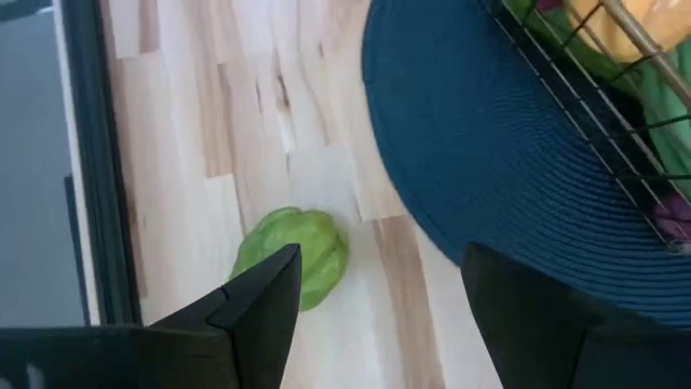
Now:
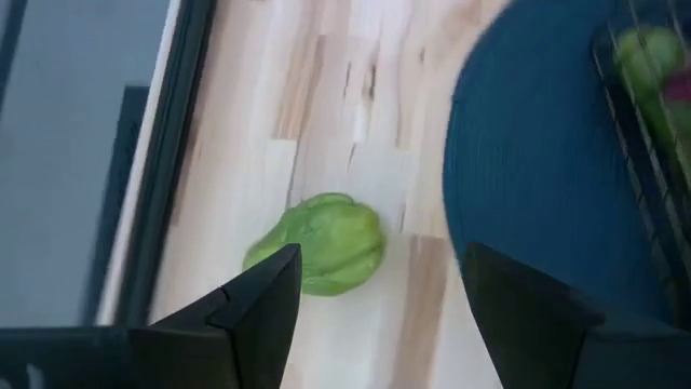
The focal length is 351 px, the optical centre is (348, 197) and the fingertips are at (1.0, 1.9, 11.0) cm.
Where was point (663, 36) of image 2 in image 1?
out of view
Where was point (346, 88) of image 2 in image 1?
[260, 105]
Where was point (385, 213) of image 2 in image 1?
[338, 209]
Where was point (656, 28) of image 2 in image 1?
out of view
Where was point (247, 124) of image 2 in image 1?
[179, 174]
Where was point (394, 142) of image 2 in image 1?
[323, 139]
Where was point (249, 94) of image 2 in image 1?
[171, 145]
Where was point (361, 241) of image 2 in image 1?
[318, 246]
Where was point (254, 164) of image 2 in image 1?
[199, 209]
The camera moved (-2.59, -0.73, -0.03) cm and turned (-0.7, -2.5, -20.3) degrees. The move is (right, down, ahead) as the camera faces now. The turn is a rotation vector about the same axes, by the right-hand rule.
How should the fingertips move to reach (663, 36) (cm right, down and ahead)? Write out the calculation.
Same point in image 1: out of view, so can't triangulate
Estimated depth ≈ 21.2 cm
Right of the camera ≈ 19.2 cm
Down from the camera ≈ -9.9 cm
Offset = (right, down, depth) − fingertips = (19.2, -9.9, 21.2) − (1.0, 1.9, 11.0) = (18.2, -11.8, 10.2) cm
Between the fingers? no
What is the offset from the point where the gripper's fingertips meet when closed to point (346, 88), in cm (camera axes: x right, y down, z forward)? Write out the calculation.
Same point in image 1: (260, 105)
Lens distortion: small
With the camera's turn undone = (260, 105) rotated by (0.7, 2.5, 20.3) degrees = (313, 79)
Parallax in x = 313 − 346 = -33 px
Pixels from centre = 313 − 348 = -35 px
Depth = (focal length × move right − pixels from centre × move ahead) / parallax = (351 × (-2.59) − (-35) × (-0.03)) / (-33) = (-909.09 − 1.05) / (-33) = -910.14 / (-33) = 27.6 cm
Right of the camera = (x − centre x) × depth / focal length = (346 − 348) × 27.6 / 351 = -0.2 cm
Down from the camera = (y − centre y) × depth / focal length = (88 − 197) × 27.6 / 351 = -8.6 cm
Offset = (right, down, depth) − fingertips = (-0.2, -8.6, 27.6) − (1.0, 1.9, 11.0) = (-1.2, -10.5, 16.6) cm
Between the fingers? no
